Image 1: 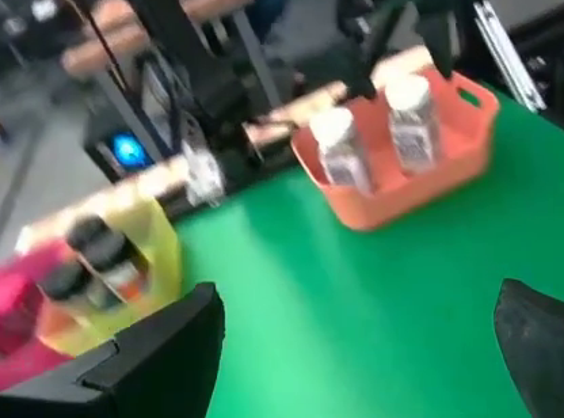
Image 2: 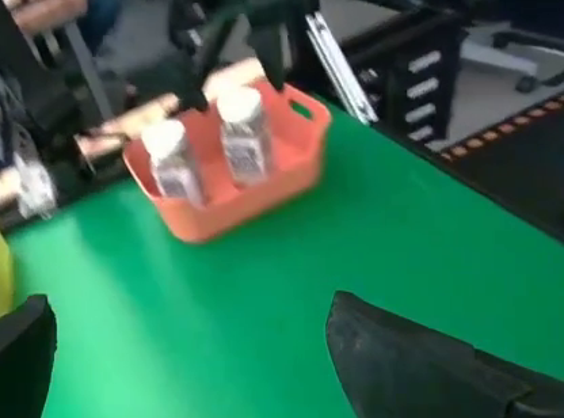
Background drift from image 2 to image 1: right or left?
Right.

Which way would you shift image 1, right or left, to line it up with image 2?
Left.

